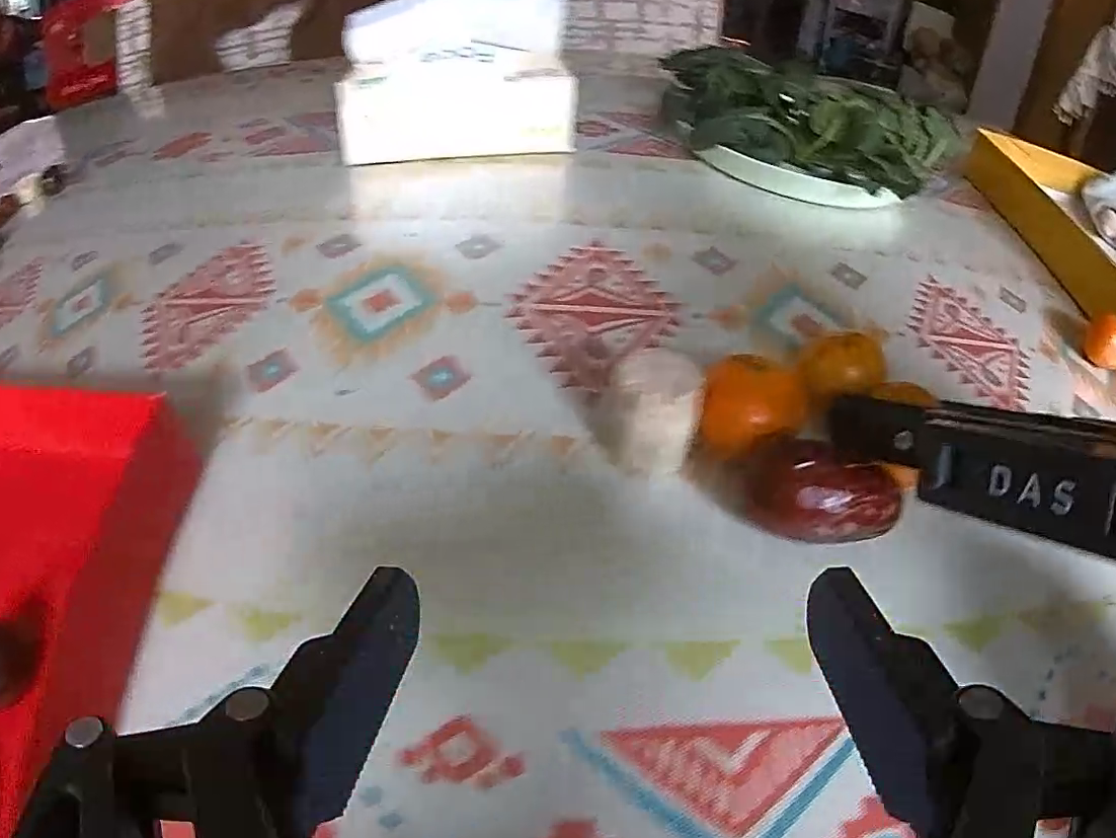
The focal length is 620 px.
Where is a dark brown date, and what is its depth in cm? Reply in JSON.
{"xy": [805, 491], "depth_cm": 17.0}
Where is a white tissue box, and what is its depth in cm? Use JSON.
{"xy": [405, 111], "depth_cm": 31.3}
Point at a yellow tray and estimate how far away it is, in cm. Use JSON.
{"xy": [1013, 171], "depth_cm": 36.7}
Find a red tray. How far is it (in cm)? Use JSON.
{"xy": [79, 477], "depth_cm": 16.4}
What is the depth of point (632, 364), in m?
0.189
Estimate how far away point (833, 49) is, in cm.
314.7
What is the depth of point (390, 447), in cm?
19.6
